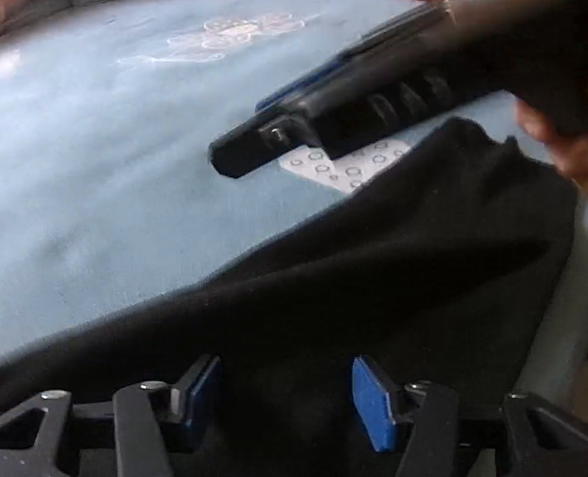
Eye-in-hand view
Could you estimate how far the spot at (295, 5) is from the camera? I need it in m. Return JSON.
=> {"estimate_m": 0.588}
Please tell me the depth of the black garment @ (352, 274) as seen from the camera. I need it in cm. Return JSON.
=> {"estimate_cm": 16.9}
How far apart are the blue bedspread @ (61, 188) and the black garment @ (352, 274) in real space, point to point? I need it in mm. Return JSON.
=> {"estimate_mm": 190}
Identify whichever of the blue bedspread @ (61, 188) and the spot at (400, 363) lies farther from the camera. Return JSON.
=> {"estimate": "blue bedspread @ (61, 188)"}
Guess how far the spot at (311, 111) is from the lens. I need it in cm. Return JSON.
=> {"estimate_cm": 13.0}
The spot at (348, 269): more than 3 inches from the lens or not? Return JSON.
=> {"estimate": true}
